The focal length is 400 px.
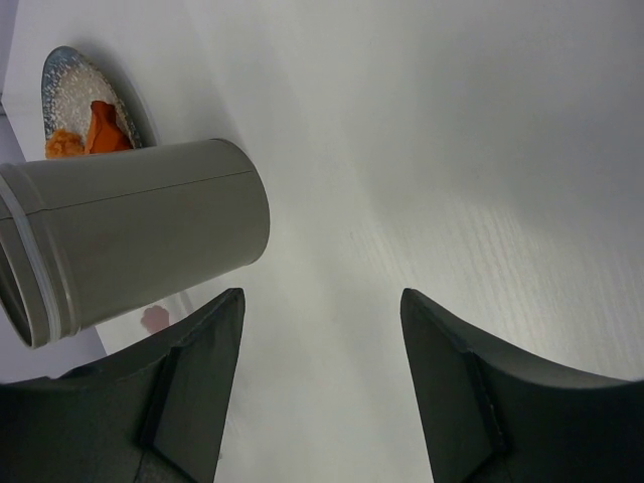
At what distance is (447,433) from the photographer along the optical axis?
96 mm

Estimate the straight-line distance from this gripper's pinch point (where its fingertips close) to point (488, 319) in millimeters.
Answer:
100

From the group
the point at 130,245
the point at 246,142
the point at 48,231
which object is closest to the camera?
the point at 48,231

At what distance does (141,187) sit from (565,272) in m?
0.228

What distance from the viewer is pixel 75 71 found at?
41.9 cm

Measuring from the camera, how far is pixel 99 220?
21.2 cm

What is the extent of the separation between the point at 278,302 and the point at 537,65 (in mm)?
233

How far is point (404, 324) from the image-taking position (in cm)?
14.5

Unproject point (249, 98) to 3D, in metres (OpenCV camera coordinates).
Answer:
(-0.053, -0.101, 0.269)

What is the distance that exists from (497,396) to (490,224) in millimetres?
132

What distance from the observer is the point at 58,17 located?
43.5cm

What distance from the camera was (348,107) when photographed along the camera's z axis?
21.8 cm

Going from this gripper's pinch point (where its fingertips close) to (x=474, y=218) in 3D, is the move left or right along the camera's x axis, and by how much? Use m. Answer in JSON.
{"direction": "right", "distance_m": 0.073}

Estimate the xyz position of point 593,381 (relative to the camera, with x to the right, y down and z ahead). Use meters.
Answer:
(0.042, 0.022, 0.062)

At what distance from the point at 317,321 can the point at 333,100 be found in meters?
0.154

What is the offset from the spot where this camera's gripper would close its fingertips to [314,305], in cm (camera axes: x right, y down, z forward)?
(-0.7, 2.4, 13.7)

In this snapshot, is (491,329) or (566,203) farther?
(491,329)

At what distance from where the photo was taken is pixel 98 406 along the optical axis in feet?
0.180

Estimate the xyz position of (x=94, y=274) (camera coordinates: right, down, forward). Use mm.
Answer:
(-124, 15, 209)

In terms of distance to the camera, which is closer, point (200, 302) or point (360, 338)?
point (360, 338)

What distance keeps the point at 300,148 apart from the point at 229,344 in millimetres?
156

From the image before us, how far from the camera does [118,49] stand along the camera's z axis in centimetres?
36.9

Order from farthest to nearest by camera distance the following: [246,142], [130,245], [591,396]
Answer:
[246,142], [130,245], [591,396]

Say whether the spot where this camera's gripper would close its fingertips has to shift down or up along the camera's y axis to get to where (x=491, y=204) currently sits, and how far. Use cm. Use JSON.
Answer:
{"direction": "up", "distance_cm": 3.8}

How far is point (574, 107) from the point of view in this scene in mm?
150

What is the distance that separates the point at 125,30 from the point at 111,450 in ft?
1.300

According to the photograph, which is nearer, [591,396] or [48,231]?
[591,396]
